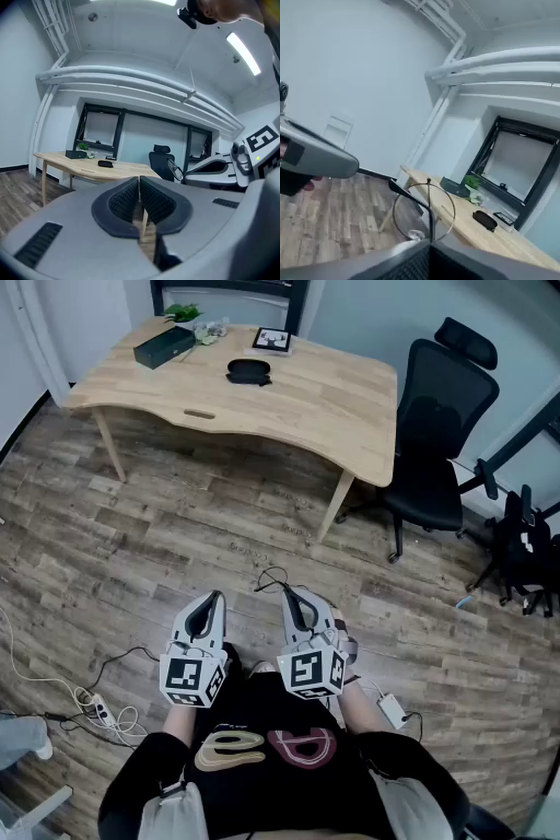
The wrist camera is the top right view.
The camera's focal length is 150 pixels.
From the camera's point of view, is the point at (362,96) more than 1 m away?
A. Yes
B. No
A.
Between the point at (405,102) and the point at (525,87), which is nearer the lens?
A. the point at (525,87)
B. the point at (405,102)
A.
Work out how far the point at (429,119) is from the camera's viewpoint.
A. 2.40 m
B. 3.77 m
A.
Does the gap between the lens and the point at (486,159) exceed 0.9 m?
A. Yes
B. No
A.
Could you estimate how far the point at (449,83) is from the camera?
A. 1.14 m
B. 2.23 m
B.
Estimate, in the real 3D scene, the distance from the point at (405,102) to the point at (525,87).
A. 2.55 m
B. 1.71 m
B.
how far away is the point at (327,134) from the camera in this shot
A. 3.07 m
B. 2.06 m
B.
